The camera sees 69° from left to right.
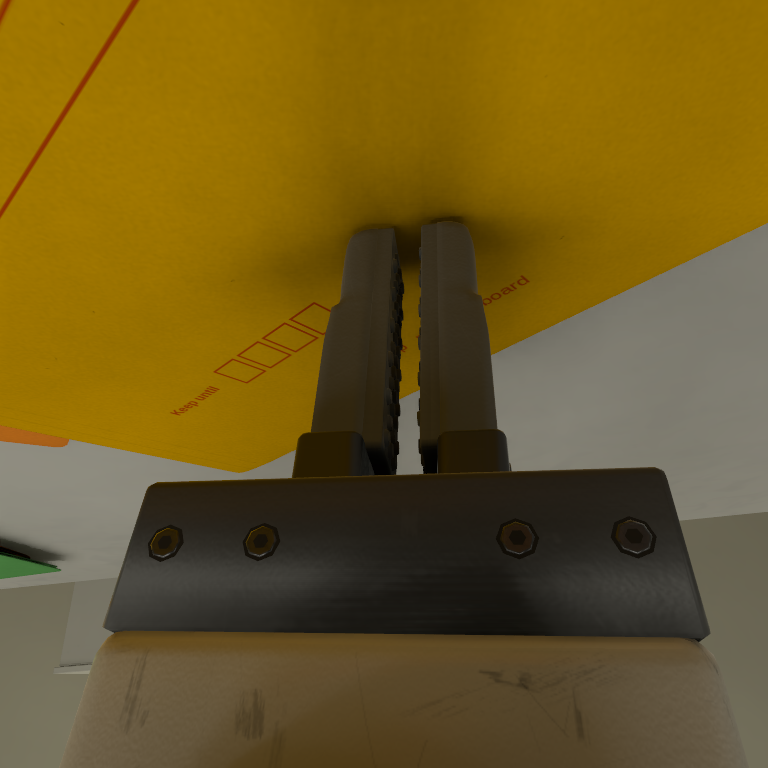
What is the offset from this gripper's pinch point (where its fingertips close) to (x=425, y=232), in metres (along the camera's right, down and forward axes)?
(0.002, -0.002, -0.009)

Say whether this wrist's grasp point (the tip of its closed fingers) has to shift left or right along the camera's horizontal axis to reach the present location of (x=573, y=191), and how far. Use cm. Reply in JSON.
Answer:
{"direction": "right", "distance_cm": 3.4}

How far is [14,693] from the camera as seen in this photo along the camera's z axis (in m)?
2.543

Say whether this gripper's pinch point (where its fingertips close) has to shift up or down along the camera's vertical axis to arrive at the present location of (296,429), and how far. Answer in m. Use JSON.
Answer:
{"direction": "down", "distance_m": 0.047}

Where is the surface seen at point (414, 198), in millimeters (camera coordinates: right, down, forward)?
(6, -38, 115)

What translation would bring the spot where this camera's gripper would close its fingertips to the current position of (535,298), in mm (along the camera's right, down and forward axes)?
(35, 6, 25)

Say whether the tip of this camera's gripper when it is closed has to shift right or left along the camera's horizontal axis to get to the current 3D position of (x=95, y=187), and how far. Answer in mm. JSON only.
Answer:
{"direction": "left", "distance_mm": 61}

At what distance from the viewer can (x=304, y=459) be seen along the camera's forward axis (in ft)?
0.278

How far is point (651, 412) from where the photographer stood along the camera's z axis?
0.846ft

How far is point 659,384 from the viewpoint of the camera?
0.763ft

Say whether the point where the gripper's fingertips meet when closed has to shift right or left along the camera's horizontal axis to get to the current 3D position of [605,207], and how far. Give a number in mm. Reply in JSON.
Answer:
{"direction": "right", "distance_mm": 43}

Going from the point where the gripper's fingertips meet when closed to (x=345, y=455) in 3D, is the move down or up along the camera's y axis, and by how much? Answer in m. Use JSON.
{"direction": "down", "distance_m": 0.041}

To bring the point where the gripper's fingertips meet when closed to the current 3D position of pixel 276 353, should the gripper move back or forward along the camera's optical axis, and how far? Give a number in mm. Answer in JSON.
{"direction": "forward", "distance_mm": 37}

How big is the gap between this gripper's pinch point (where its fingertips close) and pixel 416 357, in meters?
0.052

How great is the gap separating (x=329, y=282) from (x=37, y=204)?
62 millimetres

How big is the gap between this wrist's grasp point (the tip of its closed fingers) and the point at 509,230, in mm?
23

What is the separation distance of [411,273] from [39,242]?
81mm

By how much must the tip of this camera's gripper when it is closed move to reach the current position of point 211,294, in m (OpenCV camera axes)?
(-0.049, 0.008, 0.009)

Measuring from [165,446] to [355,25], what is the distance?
174mm

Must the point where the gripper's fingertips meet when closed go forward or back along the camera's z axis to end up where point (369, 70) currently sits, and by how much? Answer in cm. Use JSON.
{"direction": "back", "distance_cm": 3.7}
